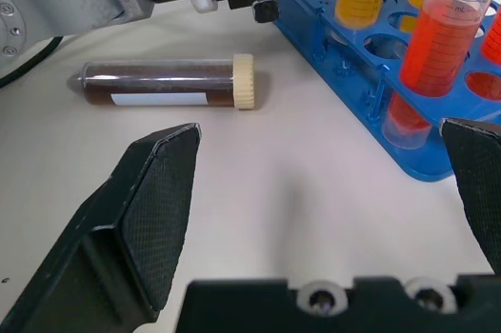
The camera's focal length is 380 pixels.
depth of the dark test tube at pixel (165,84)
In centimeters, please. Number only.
21.8

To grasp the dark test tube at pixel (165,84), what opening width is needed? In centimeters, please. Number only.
2.8

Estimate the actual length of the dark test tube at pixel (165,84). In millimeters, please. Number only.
100

